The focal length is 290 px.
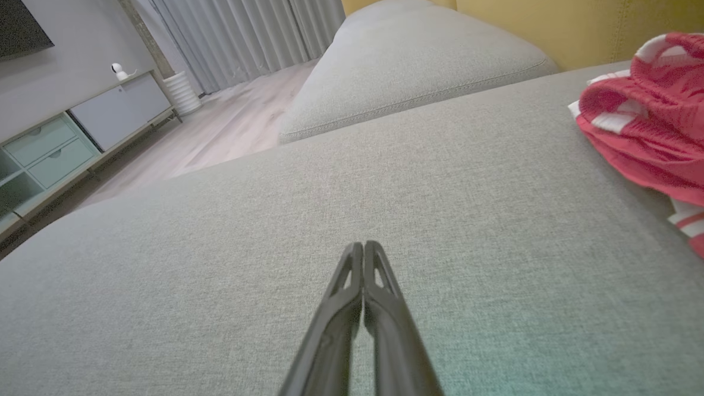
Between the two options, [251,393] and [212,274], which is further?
[212,274]

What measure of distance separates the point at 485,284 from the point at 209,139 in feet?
7.282

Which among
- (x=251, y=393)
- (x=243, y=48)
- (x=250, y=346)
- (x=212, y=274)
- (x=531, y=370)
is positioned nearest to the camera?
(x=531, y=370)

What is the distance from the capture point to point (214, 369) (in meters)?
0.153

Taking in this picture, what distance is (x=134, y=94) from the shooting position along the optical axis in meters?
2.367

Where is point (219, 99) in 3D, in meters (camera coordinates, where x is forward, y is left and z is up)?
(3.228, 1.400, 1.038)

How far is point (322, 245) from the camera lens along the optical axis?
0.201 m

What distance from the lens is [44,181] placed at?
1651mm

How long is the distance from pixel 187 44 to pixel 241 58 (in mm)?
600

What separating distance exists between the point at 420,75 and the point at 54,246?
2.046 ft

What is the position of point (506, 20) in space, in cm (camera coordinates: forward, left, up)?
(75.4, -38.8, 44.5)

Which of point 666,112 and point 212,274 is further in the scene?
point 212,274

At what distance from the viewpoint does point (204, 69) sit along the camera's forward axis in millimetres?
3564

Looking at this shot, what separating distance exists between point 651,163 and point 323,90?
1.968 feet

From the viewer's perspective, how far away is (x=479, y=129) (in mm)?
268

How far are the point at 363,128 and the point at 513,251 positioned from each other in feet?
0.847

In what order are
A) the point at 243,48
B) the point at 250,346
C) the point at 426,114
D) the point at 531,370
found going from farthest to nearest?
the point at 243,48, the point at 426,114, the point at 250,346, the point at 531,370

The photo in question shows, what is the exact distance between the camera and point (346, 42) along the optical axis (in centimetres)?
109.6

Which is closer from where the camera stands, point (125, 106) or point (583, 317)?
point (583, 317)

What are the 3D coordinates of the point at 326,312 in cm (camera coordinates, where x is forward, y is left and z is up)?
(7.2, 0.6, -2.9)

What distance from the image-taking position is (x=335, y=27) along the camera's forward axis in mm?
3277

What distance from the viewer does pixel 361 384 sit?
0.411 ft

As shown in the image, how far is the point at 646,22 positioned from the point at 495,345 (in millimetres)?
531
